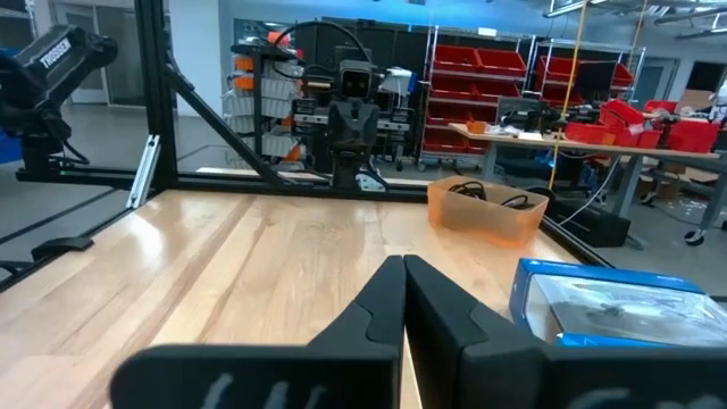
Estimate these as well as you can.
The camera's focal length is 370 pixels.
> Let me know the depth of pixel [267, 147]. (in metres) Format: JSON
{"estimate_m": 2.71}
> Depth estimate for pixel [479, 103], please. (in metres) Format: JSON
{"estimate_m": 3.95}
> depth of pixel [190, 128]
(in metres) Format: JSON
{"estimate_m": 4.88}
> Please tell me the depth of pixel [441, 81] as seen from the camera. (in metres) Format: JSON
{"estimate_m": 3.97}
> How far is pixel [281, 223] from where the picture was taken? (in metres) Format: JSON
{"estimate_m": 0.61}
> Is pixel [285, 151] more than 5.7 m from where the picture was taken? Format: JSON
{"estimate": false}
